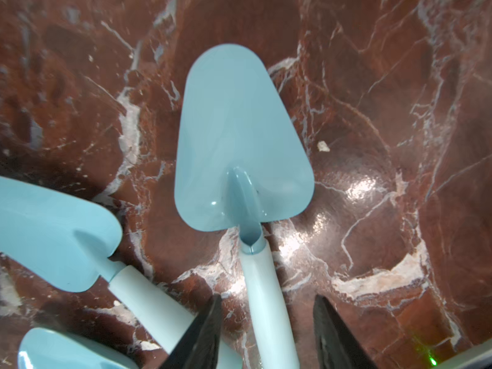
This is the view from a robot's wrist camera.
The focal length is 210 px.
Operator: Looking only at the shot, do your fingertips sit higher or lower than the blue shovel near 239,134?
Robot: lower
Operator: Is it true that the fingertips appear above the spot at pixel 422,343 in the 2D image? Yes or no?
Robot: yes
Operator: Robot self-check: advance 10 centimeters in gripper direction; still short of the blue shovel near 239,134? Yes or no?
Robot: no
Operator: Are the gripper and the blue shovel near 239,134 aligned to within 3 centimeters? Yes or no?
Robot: no
